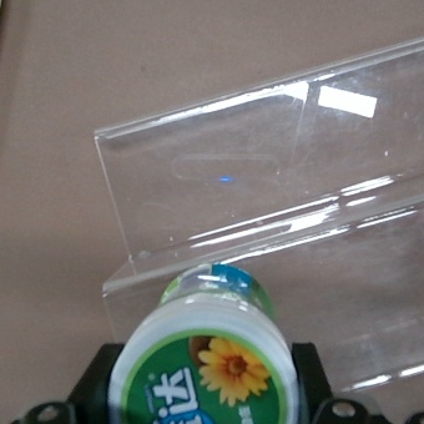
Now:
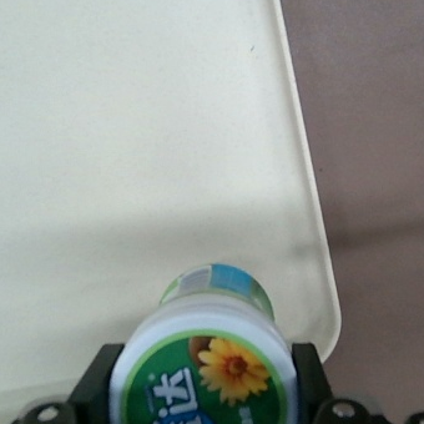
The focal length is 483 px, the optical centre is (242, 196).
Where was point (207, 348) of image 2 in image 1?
moved
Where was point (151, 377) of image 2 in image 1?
moved
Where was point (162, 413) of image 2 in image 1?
moved
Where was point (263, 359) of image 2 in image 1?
moved
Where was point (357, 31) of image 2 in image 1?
[48, 106]
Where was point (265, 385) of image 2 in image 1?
moved
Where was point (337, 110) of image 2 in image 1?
[9, 159]
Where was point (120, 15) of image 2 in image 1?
out of view
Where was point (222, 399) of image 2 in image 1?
moved
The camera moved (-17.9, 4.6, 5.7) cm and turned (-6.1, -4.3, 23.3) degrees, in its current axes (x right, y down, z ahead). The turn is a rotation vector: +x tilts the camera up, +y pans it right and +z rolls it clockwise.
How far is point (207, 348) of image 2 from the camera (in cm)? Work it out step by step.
Same point in image 1: it moved, so can't triangulate
Depth by eye ≈ 13.4 cm
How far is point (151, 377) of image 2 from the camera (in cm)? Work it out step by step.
Same point in image 1: it moved, so can't triangulate
Depth by eye ≈ 13.3 cm
